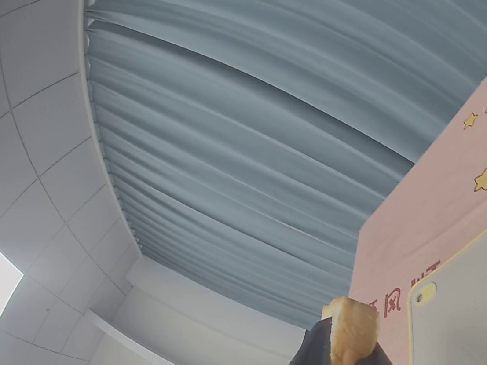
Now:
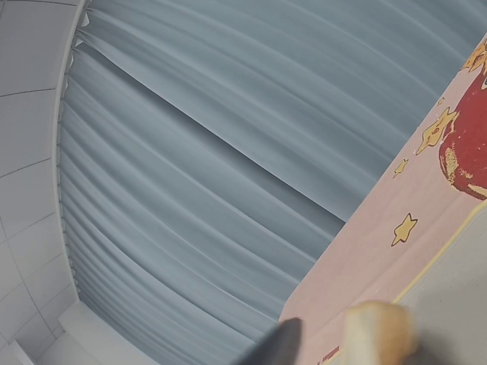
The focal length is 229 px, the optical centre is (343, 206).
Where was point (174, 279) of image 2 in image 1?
[236, 219]
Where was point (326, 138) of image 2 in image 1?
[377, 74]
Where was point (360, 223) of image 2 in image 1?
[434, 165]
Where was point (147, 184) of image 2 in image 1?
[199, 137]
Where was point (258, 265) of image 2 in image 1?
[315, 197]
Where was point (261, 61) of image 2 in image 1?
[301, 2]
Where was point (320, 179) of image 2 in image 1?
[373, 114]
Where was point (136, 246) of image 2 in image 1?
[195, 195]
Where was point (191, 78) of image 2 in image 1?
[227, 28]
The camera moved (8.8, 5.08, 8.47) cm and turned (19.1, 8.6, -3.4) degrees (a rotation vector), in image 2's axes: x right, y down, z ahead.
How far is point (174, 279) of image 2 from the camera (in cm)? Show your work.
Same point in image 1: (236, 219)
Lens distortion: too large to triangulate
Depth ~ 130.4 cm
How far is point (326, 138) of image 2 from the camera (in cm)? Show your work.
Same point in image 1: (377, 74)
Lens distortion: too large to triangulate
Depth ~ 88.4 cm
